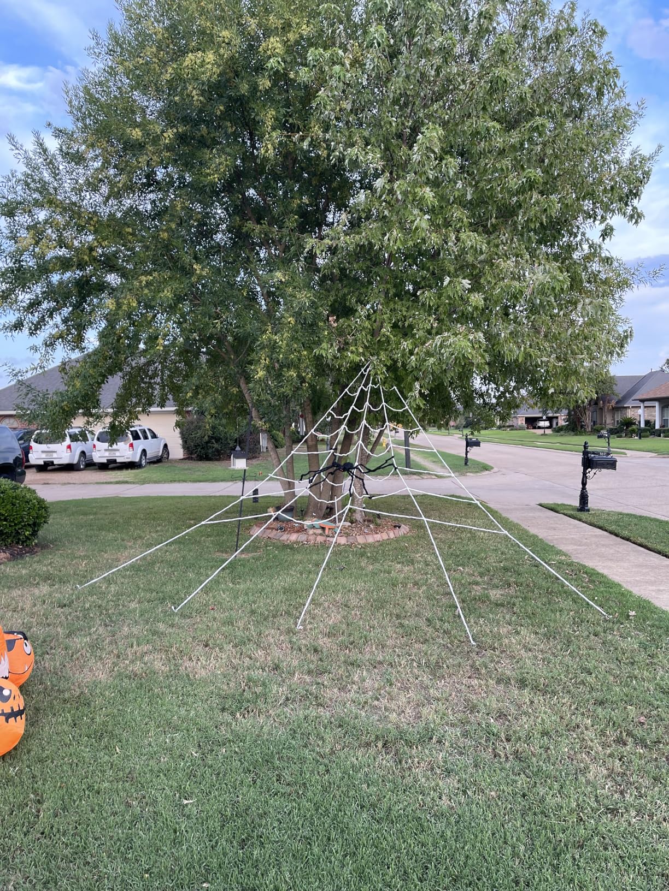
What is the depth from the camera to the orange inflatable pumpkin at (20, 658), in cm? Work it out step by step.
Edges: (13, 631), (19, 687)
Actual span across the line of sight ≈ 33.5 cm
Span in the image = √((19 − 13)² + (687 − 631)²) = 56 px
Focal length ≈ 610 px
Distance = focal length × actual span ÷ span in the image = 610 × 33.5 ÷ 56 = 364.9 cm
